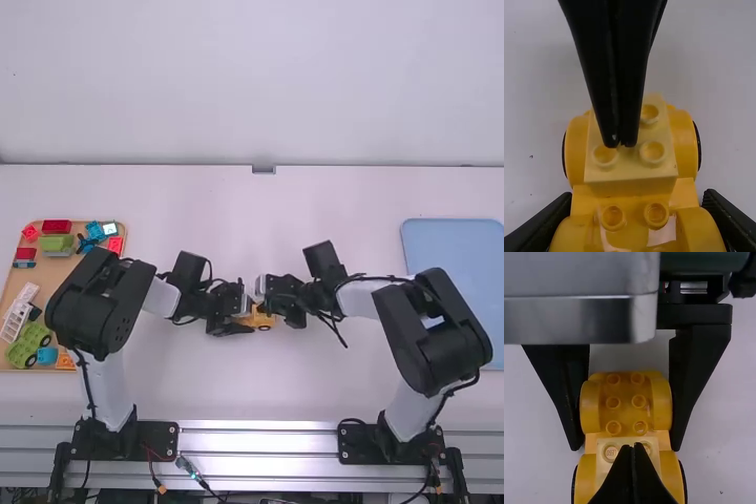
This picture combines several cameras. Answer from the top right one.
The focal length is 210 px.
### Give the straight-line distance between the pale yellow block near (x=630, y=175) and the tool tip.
roughly 27 millimeters

